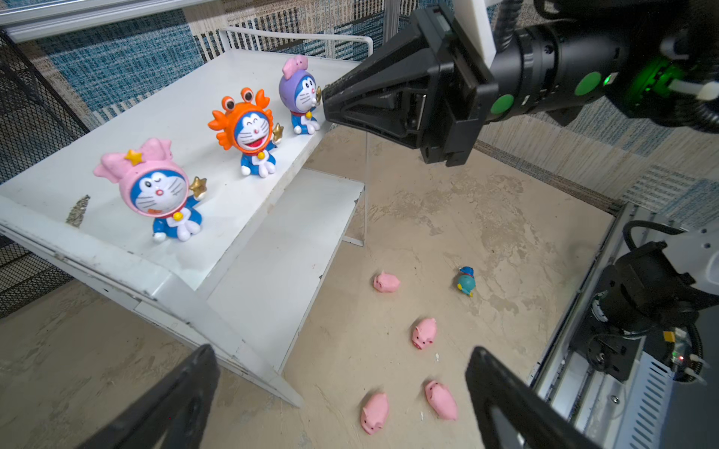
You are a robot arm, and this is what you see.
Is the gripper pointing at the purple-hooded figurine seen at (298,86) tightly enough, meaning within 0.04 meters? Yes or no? no
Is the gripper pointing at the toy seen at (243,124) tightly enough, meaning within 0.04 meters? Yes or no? no
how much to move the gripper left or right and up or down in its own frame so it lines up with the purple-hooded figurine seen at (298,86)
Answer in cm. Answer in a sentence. The alignment correction needed for the purple-hooded figurine seen at (298,86) in gripper coordinates is 3 centimeters left and 8 centimeters up.
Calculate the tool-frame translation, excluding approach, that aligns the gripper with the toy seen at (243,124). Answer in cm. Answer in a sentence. The alignment correction needed for the toy seen at (243,124) in the end effector's frame is 6 centimeters left and 7 centimeters up.
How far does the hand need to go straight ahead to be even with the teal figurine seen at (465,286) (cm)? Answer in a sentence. The gripper's remaining advance to be level with the teal figurine seen at (465,286) is 29 centimeters.
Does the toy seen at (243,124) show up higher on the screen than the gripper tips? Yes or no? Yes.
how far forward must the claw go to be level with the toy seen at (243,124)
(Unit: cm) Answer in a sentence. The gripper's remaining advance to be level with the toy seen at (243,124) is 10 centimeters.
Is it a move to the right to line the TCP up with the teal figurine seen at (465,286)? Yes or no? yes
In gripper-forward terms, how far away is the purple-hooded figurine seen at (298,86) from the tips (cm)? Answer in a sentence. The purple-hooded figurine seen at (298,86) lies ahead of the gripper tips, along the gripper axis, by 14 centimeters.
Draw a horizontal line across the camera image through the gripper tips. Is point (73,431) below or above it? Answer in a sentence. Point (73,431) appears below the gripper tips in the camera image.
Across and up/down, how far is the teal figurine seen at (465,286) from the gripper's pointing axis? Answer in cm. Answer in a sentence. To center the teal figurine seen at (465,286) on the tool axis, the gripper moves 22 centimeters right and 22 centimeters down.
